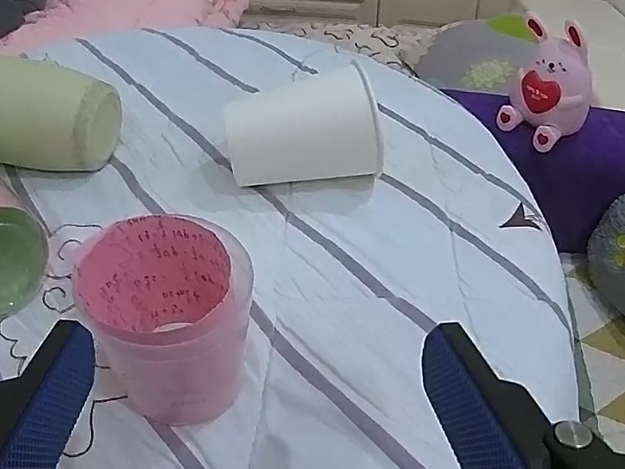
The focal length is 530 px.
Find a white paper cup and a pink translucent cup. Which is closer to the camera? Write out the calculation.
White paper cup: pixel (306, 129), depth ≈ 29.7 cm
Pink translucent cup: pixel (162, 288), depth ≈ 22.5 cm
Compare the depths: 22.5 < 29.7
Closer: pink translucent cup
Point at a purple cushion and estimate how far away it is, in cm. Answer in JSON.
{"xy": [607, 160], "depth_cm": 60.0}
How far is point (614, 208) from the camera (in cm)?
61.2
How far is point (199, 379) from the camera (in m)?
0.188
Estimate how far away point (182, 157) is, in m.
0.361
